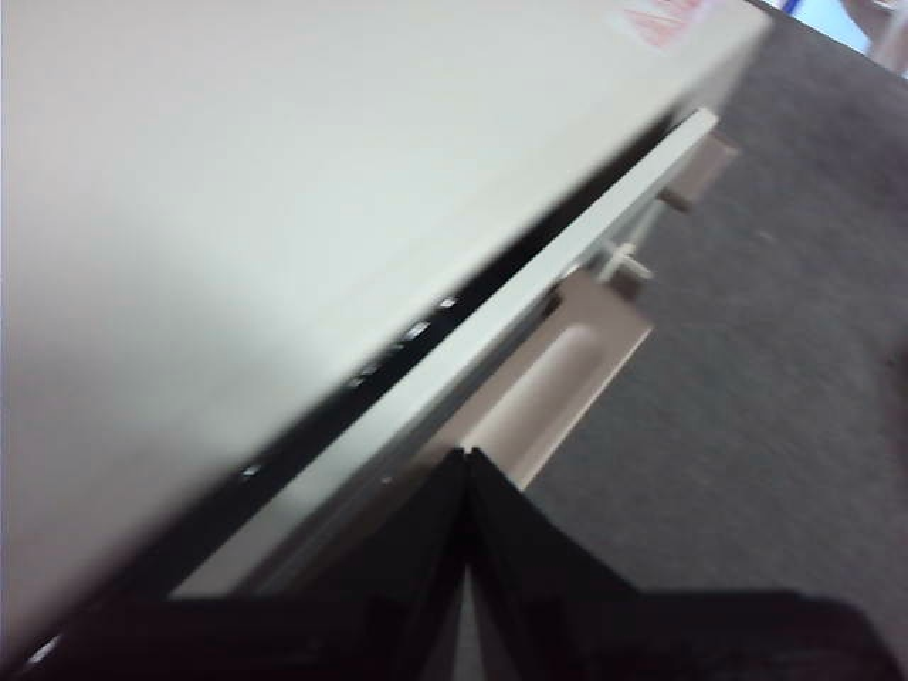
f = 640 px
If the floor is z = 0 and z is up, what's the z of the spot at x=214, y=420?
approx. 0.201 meters
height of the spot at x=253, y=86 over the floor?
approx. 0.203 meters
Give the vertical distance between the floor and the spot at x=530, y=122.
approx. 0.203 meters
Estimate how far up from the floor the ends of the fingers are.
approx. 0.194 meters
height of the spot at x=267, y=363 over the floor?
approx. 0.201 meters
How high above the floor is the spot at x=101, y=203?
approx. 0.201 meters
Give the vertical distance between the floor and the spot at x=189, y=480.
approx. 0.199 meters
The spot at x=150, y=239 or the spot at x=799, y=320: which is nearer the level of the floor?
the spot at x=799, y=320
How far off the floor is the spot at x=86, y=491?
approx. 0.200 meters
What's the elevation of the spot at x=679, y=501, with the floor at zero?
approx. 0.000 meters
